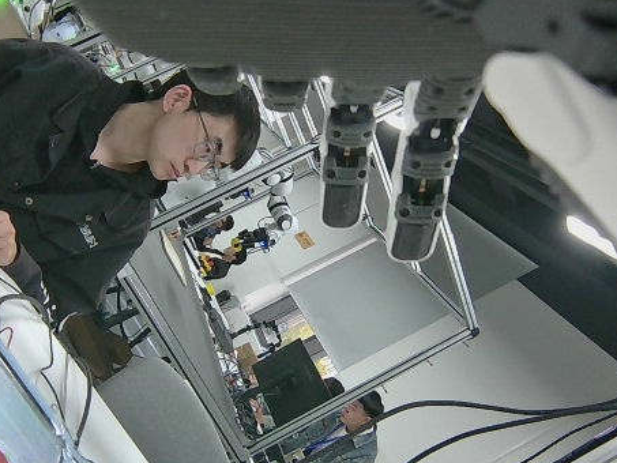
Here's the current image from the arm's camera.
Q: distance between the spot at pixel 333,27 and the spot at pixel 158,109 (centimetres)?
118.7 cm.
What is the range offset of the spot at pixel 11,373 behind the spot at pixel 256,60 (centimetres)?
56.9 cm.
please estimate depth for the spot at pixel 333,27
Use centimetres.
8.7 cm.
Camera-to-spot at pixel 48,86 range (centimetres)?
115.9 cm.
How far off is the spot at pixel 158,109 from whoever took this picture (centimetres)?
121.7 cm.
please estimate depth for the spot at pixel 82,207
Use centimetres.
121.3 cm.
